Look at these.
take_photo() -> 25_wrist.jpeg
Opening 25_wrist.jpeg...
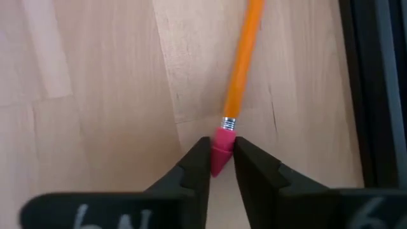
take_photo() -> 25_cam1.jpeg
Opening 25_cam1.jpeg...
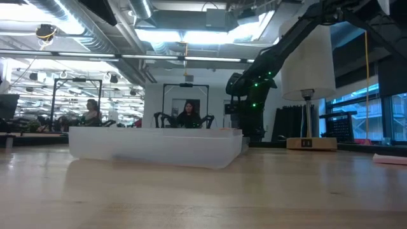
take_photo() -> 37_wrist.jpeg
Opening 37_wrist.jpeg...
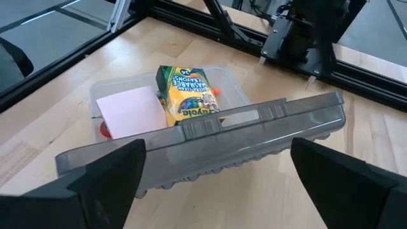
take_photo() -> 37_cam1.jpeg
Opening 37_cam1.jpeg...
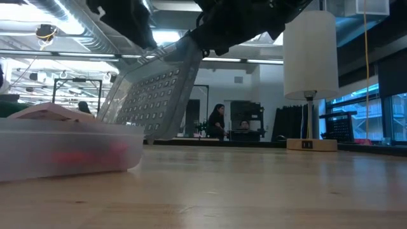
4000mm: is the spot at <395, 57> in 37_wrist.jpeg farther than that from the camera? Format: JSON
{"estimate": false}
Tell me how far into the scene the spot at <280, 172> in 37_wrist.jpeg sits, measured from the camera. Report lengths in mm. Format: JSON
{"estimate_mm": 285}
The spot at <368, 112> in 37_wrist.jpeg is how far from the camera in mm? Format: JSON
{"estimate_mm": 387}
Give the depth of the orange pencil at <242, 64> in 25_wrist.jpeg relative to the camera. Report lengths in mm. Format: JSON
{"estimate_mm": 103}
